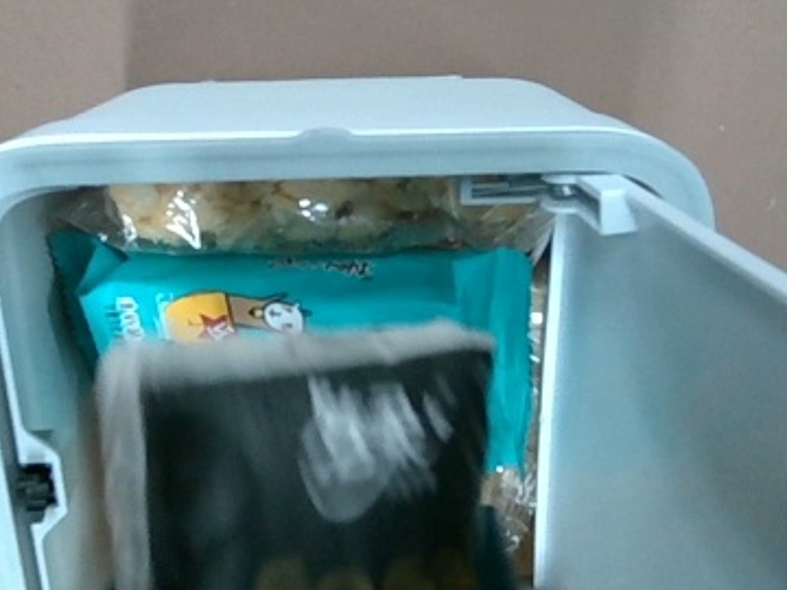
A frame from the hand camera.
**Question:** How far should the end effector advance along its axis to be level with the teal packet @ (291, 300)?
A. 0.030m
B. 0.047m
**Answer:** A. 0.030m

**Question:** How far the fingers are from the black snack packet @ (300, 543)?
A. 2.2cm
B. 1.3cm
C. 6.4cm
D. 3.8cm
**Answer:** C. 6.4cm

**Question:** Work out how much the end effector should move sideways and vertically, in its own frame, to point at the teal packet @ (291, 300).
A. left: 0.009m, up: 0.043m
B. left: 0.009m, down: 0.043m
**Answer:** A. left: 0.009m, up: 0.043m

